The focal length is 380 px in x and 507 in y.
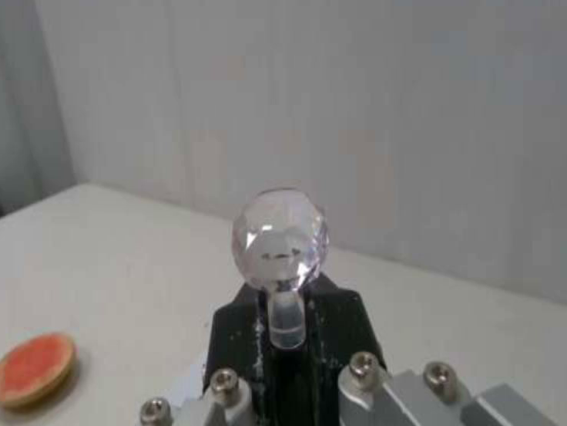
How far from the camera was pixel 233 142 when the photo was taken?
0.445 m

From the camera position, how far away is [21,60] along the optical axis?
0.727 metres

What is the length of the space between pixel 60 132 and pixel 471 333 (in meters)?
0.729

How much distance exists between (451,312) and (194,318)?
0.230 meters

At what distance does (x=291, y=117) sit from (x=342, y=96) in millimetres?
59

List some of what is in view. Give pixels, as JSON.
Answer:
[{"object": "stamp", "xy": [280, 247]}]

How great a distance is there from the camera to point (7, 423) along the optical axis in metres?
0.268

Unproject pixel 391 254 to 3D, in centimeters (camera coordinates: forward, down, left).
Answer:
(37.7, 3.1, -10.7)

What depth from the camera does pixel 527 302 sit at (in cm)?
32.1

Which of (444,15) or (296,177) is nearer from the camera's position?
(444,15)

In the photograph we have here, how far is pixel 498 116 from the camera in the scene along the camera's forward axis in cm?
29.2

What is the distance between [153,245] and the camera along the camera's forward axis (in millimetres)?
468

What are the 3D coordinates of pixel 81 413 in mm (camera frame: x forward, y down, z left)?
(271, 114, 154)

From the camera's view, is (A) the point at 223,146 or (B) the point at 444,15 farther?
(A) the point at 223,146

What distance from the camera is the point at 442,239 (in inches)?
13.53

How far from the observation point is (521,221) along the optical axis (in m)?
0.305

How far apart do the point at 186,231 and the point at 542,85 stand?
15.25 inches
